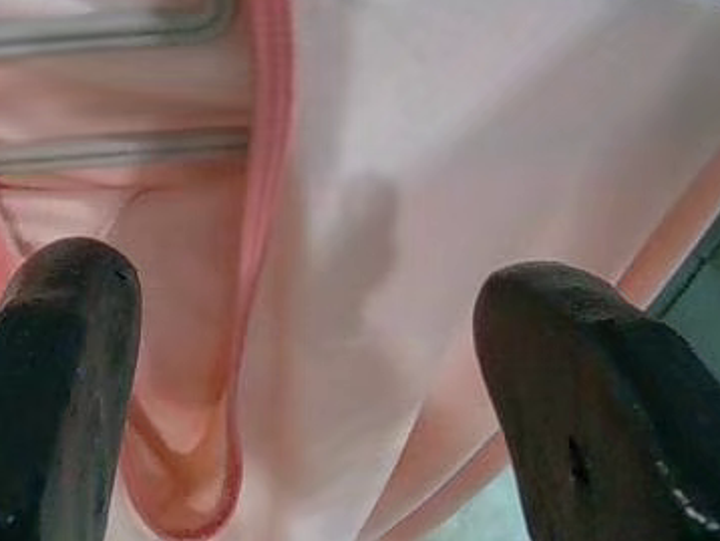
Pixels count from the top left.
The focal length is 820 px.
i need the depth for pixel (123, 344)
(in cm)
Approximately 9.0 centimetres
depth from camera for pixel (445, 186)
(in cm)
Approximately 23.1 centimetres
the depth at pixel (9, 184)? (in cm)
Approximately 22.5 centimetres
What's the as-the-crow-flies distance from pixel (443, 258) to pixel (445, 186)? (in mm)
Approximately 31 millimetres
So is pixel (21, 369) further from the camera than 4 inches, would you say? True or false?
False
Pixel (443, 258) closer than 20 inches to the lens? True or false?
True
